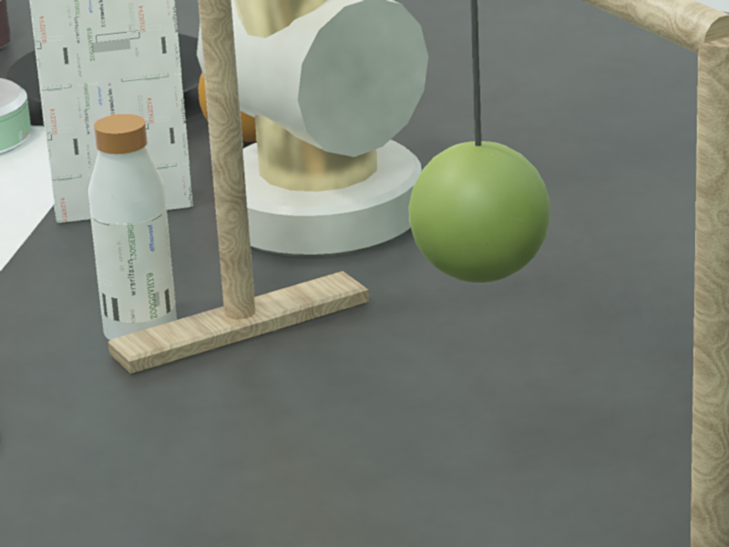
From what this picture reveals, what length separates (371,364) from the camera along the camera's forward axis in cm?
133.8

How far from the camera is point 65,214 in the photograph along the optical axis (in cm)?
153.4

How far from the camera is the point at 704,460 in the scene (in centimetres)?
96.1

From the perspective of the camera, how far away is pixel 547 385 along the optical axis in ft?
4.283

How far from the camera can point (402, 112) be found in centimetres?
146.8

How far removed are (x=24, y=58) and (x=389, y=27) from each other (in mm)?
428

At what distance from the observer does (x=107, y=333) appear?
54.38 inches

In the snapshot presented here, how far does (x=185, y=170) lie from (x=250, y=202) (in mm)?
83

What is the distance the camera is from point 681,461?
1.223 metres

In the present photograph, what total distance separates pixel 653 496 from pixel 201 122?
1.989ft

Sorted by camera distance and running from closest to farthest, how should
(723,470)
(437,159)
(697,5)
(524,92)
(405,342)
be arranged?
(697,5) < (723,470) < (437,159) < (405,342) < (524,92)

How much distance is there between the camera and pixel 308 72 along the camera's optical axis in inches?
55.53

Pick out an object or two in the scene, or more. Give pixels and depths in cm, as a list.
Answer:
- ball [479, 211]: 105.5 cm

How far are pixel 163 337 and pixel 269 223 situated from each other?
0.469 ft

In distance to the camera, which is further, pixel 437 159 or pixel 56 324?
pixel 56 324

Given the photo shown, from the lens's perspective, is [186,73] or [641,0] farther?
[186,73]

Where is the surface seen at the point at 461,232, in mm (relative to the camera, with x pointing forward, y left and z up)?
(1058, -45, 19)

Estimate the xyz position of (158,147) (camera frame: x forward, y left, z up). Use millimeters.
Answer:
(1526, 137, 83)
